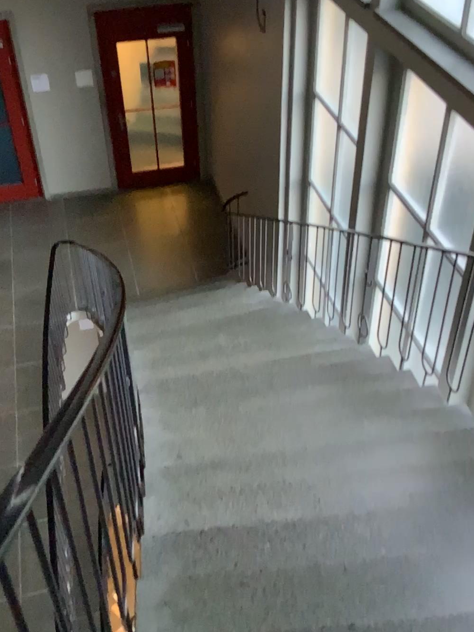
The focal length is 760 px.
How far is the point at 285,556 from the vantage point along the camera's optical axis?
247 cm

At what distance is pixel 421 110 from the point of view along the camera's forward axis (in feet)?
14.8

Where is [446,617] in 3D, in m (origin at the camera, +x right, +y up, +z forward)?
(0.58, -0.83, 2.06)

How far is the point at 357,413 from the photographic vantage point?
12.6 feet

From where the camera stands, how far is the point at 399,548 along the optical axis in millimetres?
2449

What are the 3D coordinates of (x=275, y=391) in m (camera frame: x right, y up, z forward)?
(0.22, -0.43, 4.29)

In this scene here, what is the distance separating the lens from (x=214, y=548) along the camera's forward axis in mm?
2551

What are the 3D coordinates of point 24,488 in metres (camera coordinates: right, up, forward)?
(-0.31, -0.25, 1.10)

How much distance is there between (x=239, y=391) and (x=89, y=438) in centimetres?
274

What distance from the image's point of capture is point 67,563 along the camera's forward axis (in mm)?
1387

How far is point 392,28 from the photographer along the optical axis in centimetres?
454

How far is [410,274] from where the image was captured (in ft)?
14.5

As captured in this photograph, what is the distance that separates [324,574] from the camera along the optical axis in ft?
7.67
